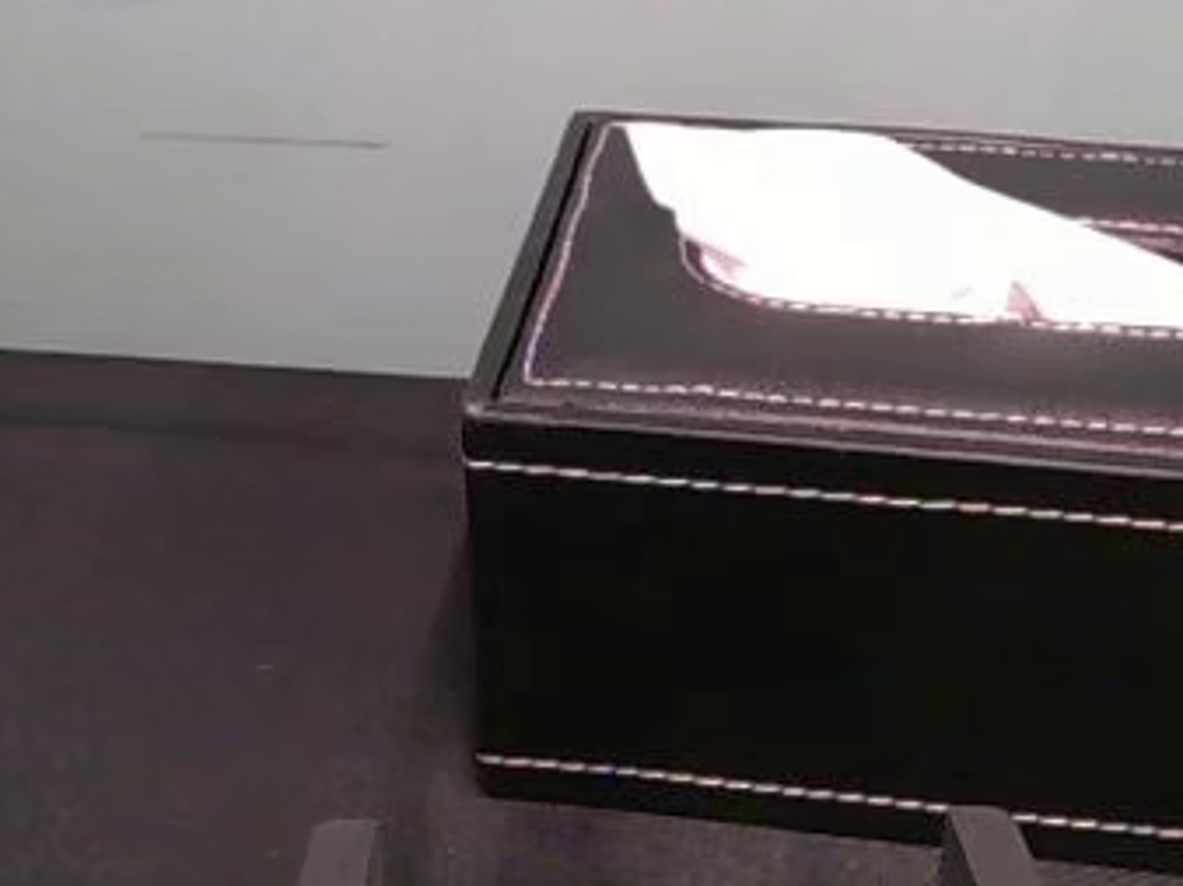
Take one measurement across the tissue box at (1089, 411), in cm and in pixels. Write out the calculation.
Real size ≈ 15.0 cm
Endpoints: (1058, 849), (1109, 147)
Size in the image = √((1109 - 1058)² + (849 - 147)²) = 704 px
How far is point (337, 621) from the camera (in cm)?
32.1
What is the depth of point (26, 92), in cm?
65.4
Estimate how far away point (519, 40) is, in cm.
60.2
